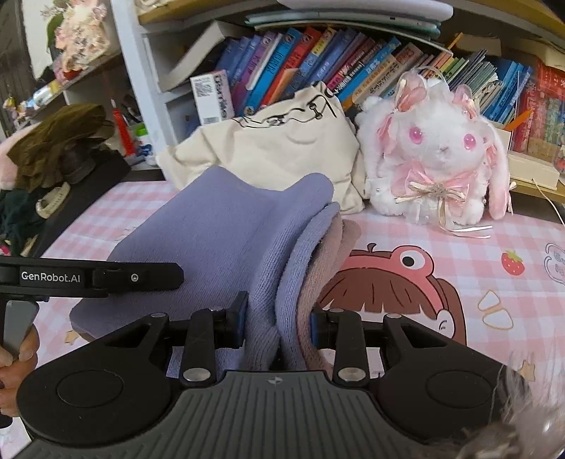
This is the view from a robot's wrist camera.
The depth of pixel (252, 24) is 30.5 cm.
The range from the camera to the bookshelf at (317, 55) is 33.4 cm.
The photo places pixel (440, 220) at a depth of 27.0 cm.
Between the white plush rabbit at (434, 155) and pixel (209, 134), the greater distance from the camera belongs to pixel (209, 134).
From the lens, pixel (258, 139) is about 36.9 cm away.
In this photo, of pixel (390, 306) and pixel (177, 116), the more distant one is pixel (177, 116).
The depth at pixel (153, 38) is 33.9 cm.
